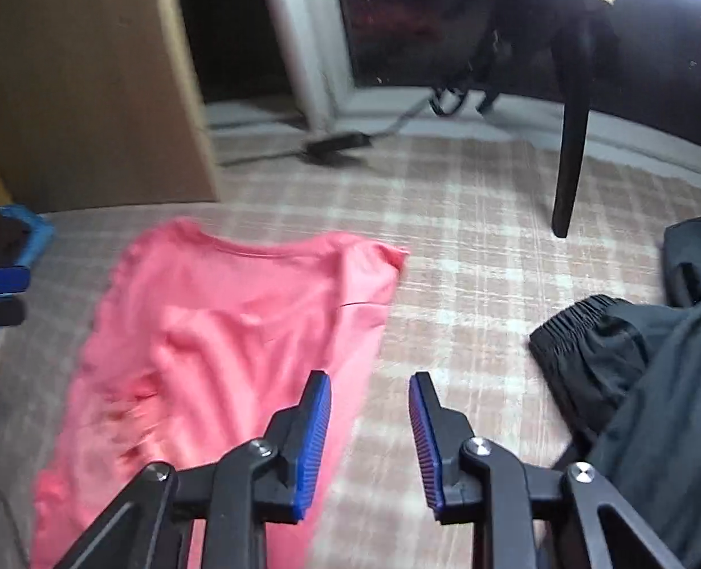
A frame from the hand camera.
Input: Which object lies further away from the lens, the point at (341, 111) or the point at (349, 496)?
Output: point at (341, 111)
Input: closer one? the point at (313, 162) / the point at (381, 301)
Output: point at (381, 301)
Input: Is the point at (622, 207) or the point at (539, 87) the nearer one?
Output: point at (622, 207)
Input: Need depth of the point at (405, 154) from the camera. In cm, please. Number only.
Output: 30.9
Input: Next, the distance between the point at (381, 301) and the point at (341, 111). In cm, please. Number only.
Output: 24.0
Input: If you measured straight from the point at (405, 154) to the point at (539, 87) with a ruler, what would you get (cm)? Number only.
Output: 17.6
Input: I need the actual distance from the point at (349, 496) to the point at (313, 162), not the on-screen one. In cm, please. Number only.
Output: 28.3
